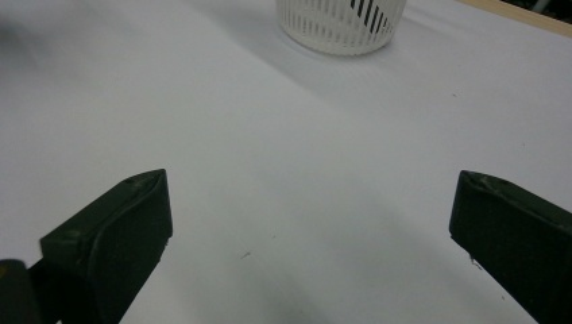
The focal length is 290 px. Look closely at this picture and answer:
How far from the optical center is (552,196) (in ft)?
0.62

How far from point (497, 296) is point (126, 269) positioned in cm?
17.7

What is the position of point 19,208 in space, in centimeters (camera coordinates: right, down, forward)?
(-16.9, 3.0, 18.5)

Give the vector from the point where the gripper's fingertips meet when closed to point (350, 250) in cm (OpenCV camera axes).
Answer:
(2.8, 4.4, 5.6)

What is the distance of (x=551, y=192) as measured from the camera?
19.1cm

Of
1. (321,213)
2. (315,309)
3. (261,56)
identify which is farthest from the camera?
(261,56)

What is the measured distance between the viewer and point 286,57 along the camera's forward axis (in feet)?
0.93

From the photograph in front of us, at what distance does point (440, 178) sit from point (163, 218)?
0.597ft

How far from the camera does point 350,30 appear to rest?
10.09 inches

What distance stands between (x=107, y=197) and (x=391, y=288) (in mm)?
144

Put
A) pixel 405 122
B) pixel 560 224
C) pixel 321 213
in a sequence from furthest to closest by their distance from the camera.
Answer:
pixel 405 122, pixel 321 213, pixel 560 224

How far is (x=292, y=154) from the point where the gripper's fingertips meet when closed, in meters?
0.10

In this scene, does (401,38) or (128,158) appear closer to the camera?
(128,158)

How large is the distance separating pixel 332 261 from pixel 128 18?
344 mm

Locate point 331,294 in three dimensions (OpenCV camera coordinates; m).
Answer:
(0.024, 0.070, 0.153)

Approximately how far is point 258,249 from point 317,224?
3.8 centimetres

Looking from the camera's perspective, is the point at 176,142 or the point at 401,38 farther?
the point at 401,38

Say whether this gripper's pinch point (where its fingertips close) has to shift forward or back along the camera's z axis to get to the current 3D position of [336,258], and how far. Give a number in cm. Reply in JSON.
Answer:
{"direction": "forward", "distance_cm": 5.3}

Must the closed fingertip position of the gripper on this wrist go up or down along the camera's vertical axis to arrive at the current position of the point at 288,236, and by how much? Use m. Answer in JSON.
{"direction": "down", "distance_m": 0.038}

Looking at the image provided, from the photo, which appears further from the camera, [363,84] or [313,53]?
[313,53]

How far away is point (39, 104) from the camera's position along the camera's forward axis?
243mm

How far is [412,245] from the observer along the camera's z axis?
0.17 meters

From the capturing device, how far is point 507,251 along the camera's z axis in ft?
0.24

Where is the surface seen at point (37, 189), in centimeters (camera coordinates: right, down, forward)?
(-16.5, 1.9, 19.3)

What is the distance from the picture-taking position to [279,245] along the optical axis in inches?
6.69

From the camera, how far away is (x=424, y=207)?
0.18 m

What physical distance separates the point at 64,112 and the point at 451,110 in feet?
1.04
